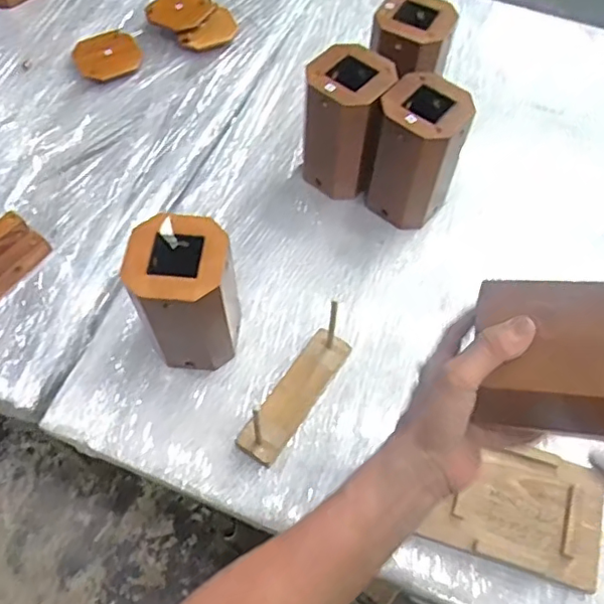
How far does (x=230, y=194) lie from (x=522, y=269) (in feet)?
1.723

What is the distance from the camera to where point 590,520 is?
638 mm

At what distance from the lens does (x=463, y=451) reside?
15.25 inches

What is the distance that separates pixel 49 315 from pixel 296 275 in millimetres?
308

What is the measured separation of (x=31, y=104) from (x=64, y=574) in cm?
97.9

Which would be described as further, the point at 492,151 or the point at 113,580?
the point at 113,580

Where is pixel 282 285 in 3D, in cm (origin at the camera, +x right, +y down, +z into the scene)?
(-2.5, -2.1, 77.3)

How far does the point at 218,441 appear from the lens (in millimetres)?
682

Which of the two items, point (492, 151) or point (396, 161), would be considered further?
point (492, 151)

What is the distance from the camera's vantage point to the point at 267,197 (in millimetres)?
854

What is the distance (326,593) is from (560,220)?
74.2 cm

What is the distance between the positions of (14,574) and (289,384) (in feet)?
3.208

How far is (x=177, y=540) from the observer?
4.402 ft

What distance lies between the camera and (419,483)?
37.7cm

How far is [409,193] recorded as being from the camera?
766 millimetres

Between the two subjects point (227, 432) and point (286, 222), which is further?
point (286, 222)

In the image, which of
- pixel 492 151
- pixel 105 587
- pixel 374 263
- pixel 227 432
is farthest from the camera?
pixel 105 587

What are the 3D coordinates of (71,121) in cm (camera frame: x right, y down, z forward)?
(-34.4, -27.0, 90.2)

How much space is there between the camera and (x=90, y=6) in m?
1.063

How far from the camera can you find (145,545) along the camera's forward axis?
1.339 m

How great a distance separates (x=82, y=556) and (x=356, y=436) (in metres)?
0.942

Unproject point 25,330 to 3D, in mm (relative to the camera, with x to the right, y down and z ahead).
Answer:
(-331, 34, 723)

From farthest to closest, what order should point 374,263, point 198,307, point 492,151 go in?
1. point 492,151
2. point 374,263
3. point 198,307
